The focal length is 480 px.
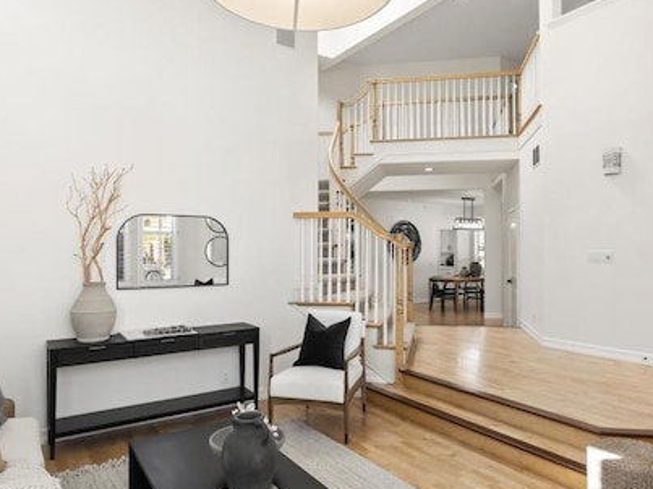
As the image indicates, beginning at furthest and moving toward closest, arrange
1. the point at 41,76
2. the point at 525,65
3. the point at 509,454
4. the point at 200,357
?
the point at 525,65 > the point at 200,357 > the point at 41,76 > the point at 509,454

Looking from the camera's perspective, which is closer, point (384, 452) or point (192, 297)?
point (384, 452)

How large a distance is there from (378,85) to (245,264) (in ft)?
13.0

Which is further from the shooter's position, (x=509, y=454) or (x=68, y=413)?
(x=68, y=413)

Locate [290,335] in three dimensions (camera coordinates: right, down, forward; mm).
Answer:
(-360, 957, 5008)

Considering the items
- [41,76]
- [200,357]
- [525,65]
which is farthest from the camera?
[525,65]

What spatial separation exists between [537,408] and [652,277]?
2.10m

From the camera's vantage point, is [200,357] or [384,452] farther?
[200,357]

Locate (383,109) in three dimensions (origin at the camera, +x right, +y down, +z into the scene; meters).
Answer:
(0.88, -2.06, 7.27)

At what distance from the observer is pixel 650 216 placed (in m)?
4.32

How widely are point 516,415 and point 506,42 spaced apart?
23.1 feet

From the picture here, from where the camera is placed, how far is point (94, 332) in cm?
376

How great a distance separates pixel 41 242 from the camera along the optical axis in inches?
151

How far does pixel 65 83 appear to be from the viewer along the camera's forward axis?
394cm

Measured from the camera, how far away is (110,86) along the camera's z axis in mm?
4135

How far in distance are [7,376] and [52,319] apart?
492 millimetres

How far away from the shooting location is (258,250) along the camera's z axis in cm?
483

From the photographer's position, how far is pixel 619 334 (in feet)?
15.0

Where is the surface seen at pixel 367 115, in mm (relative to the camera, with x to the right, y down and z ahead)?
(648, -2003, 7437)

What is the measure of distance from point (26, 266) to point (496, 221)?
24.5 ft

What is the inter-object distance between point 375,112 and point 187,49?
135 inches

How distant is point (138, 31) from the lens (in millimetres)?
4258

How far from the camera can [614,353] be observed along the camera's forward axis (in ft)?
15.1
